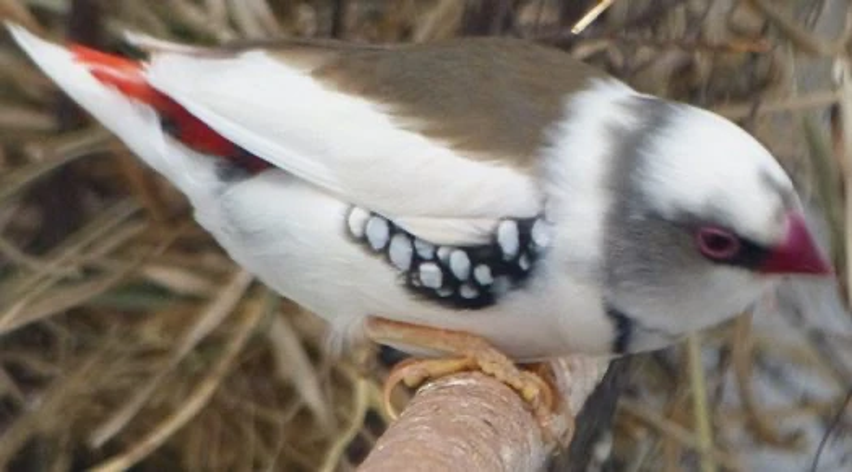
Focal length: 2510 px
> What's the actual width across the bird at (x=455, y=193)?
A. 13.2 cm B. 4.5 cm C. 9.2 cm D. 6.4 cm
B. 4.5 cm
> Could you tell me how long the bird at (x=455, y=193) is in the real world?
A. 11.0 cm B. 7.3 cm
A. 11.0 cm
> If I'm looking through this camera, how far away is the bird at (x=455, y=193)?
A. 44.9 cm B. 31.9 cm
B. 31.9 cm
